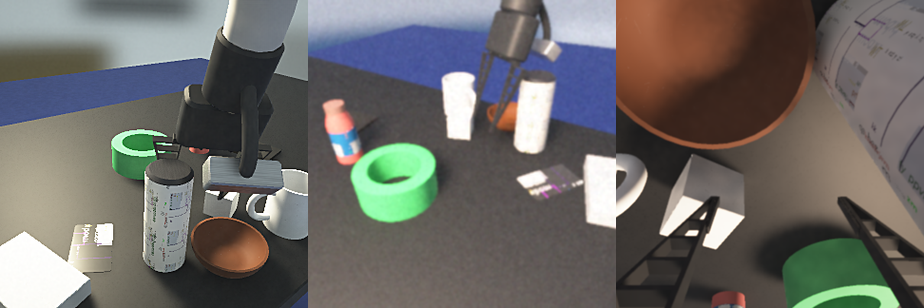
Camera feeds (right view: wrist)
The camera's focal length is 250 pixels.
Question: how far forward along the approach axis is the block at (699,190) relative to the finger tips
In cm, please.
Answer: 0.5cm

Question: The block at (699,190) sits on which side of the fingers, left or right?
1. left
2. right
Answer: 1

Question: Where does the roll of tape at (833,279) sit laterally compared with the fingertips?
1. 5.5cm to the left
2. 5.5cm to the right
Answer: 2

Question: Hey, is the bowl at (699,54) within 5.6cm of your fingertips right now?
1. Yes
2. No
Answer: 2

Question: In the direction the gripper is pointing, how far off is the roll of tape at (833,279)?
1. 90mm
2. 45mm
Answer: 2

